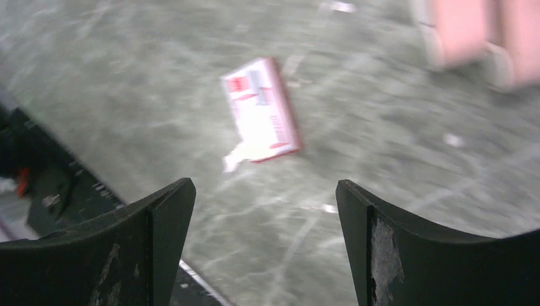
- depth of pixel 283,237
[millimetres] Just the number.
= 228
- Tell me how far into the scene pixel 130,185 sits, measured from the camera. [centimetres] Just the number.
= 27.7
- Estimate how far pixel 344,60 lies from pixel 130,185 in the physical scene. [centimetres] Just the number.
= 23.2
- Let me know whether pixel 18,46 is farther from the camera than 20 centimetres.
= Yes.
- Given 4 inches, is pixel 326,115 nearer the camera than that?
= No.
